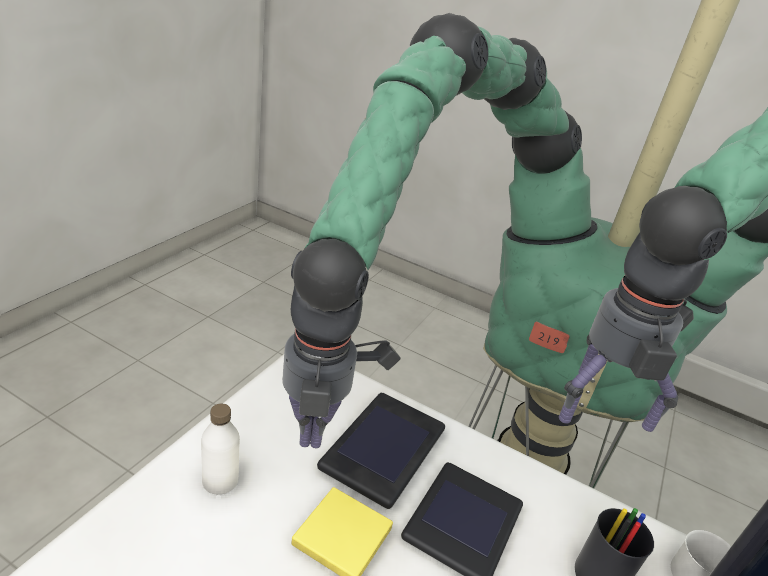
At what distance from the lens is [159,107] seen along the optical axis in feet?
7.649

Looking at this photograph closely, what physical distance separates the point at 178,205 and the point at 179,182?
0.108 metres

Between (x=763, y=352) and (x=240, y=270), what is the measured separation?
2159 millimetres

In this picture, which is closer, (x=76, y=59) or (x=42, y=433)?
(x=42, y=433)

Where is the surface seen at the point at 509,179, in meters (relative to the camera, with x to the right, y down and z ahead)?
(0.514, -0.444, 2.417)

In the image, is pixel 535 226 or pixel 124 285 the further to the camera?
pixel 124 285

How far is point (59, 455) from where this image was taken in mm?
1720

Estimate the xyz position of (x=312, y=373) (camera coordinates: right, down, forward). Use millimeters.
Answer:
(-78, 93, 642)

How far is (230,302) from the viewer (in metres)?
2.478

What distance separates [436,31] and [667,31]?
1.598 meters

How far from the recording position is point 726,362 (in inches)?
90.35

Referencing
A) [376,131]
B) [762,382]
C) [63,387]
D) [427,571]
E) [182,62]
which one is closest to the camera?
[376,131]

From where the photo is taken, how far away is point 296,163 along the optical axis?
291.3cm

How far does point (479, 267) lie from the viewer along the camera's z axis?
2.654 meters

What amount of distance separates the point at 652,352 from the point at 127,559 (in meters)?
0.656

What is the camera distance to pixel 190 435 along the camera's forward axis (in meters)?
0.902

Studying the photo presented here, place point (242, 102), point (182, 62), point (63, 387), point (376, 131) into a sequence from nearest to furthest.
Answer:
1. point (376, 131)
2. point (63, 387)
3. point (182, 62)
4. point (242, 102)

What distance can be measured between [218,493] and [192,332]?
1.549m

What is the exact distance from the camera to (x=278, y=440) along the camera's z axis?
919 mm

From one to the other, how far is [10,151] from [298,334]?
1708mm

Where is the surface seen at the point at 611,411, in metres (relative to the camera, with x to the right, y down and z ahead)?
(0.412, 0.224, 1.068)

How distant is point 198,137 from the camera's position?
2.582 m

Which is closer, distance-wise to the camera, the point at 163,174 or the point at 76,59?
the point at 76,59
